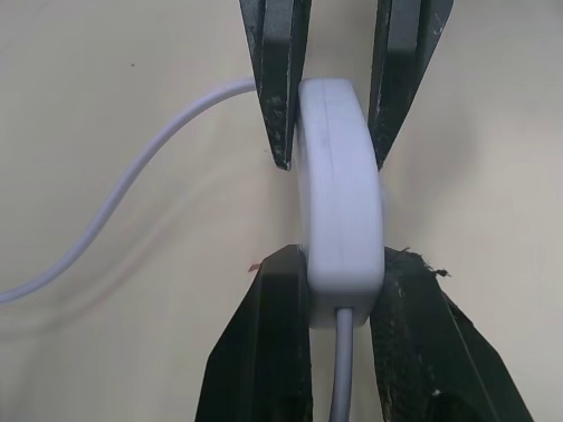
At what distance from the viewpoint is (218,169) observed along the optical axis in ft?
0.629

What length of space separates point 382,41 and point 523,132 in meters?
0.094

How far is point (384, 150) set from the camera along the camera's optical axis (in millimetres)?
98

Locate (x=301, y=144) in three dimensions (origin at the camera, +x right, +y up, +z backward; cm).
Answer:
(0.4, 1.4, -9.5)

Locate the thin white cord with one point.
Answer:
(126, 184)

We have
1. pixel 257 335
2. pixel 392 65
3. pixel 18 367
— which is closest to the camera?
pixel 257 335

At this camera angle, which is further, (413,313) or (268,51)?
(268,51)

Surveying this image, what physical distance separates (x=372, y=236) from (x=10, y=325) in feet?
0.508

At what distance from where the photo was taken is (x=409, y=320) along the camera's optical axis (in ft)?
0.214

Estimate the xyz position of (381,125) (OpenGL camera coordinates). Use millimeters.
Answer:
(22, 19, -97)

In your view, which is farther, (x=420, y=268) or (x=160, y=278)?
(x=160, y=278)

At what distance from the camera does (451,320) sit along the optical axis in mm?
66

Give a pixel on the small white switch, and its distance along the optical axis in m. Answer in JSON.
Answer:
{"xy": [336, 204], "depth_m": 0.079}

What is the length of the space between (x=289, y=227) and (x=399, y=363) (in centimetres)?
10.1

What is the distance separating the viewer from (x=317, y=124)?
90 millimetres

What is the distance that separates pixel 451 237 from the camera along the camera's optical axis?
0.144 meters

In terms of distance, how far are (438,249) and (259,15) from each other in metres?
0.091

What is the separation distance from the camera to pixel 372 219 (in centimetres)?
7.7

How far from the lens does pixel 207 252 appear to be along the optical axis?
16.7 cm
